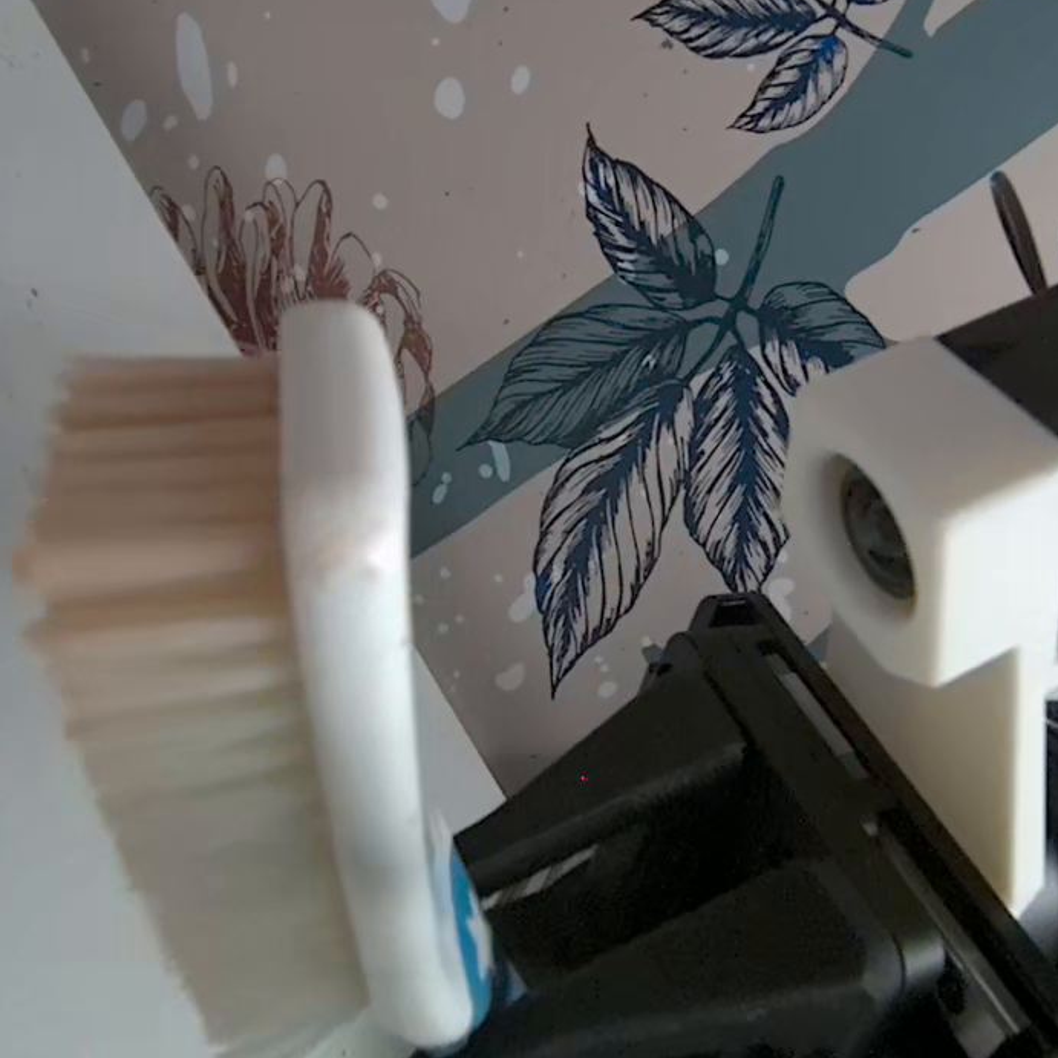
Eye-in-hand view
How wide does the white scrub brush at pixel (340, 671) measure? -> 2.9 cm
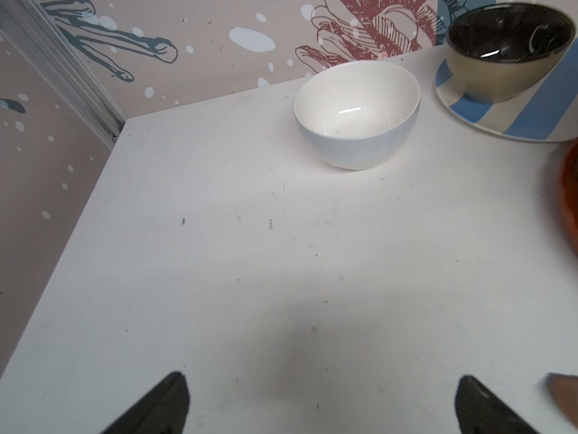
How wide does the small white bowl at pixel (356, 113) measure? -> 11.2 cm
